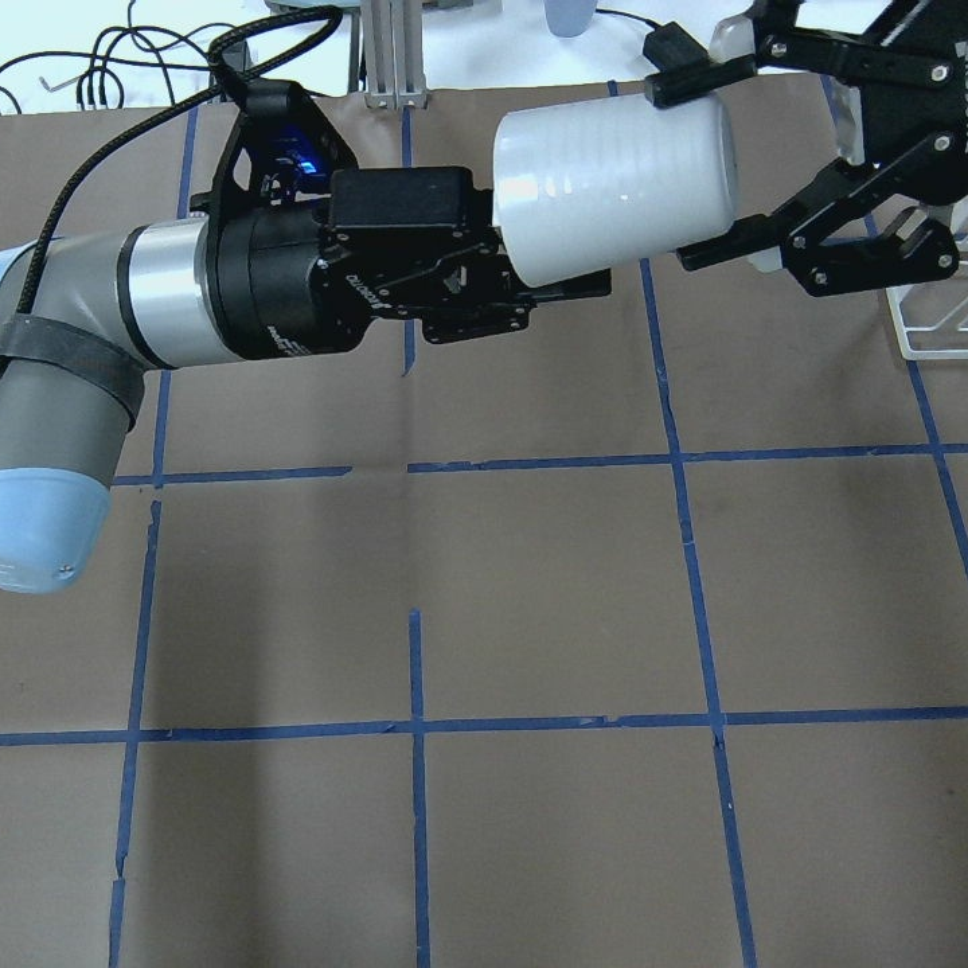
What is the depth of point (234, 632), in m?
0.831
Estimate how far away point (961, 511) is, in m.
0.836
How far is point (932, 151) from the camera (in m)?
0.347
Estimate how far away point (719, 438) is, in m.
0.876
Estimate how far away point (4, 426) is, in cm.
44.1
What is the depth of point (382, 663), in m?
0.807
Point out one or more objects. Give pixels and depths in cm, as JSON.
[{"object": "blue cup on desk", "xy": [568, 19], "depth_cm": 119.0}, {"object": "aluminium frame post", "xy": [394, 36], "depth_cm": 97.9}]
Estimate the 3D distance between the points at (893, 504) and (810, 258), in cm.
54.9
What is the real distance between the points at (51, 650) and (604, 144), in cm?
66.8
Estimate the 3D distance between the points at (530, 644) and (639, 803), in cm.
15.2
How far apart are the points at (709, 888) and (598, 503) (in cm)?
32.9
